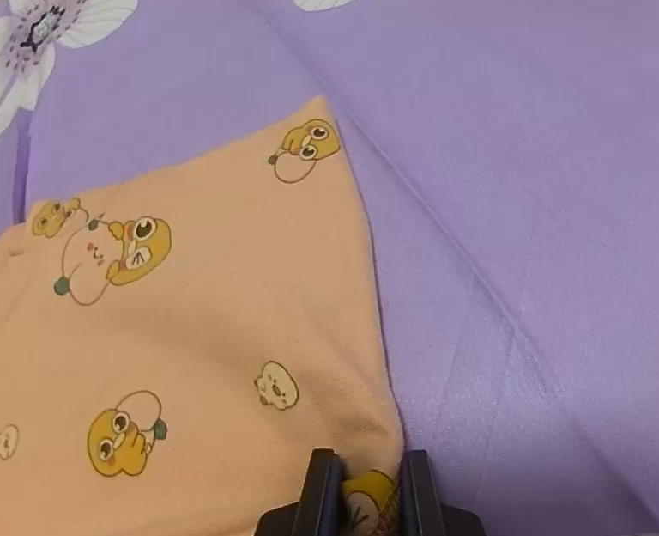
nearest pick (the spot at pixel [492, 118], the spot at pixel [540, 377]) - the spot at pixel [540, 377]
farther one between the spot at pixel [438, 437] and the spot at pixel [553, 92] - the spot at pixel [553, 92]
the spot at pixel [438, 437] to the spot at pixel [385, 207] straight line - 8 cm
the spot at pixel [624, 186] depth estimate - 14 cm
depth at the spot at pixel [385, 207] - 16 cm
sensor-to-spot at pixel [219, 435] distance - 12 cm
the spot at pixel [492, 118] ↔ the spot at pixel [553, 92] distance - 3 cm
